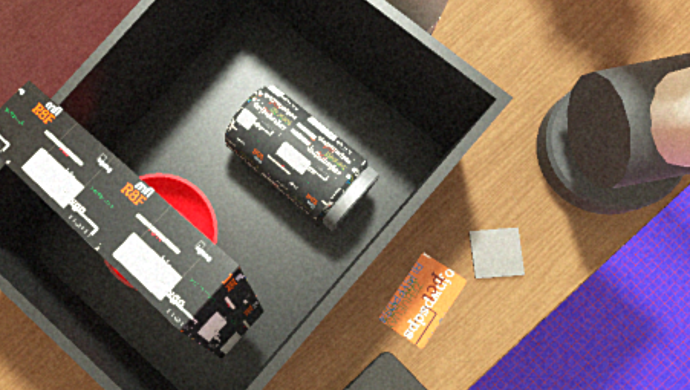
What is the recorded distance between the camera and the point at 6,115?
0.477 meters

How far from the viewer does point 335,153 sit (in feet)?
2.106

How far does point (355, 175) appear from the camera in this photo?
0.641m

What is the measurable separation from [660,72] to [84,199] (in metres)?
0.484

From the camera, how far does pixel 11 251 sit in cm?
60.0

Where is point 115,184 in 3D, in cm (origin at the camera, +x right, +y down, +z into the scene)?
(-17.0, -0.8, 46.0)

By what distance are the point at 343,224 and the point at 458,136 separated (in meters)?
0.146

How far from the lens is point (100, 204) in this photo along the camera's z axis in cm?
45.4

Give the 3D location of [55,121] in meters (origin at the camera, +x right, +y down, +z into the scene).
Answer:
(-0.224, -0.058, 0.476)

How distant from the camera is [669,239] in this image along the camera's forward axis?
1.395 m

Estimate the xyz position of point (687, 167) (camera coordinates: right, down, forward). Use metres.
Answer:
(0.286, -0.022, 0.618)

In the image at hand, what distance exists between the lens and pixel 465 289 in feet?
2.324

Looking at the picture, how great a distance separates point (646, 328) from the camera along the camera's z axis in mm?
1357

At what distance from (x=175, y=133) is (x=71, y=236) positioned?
162 millimetres

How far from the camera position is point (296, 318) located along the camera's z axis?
68.3 centimetres
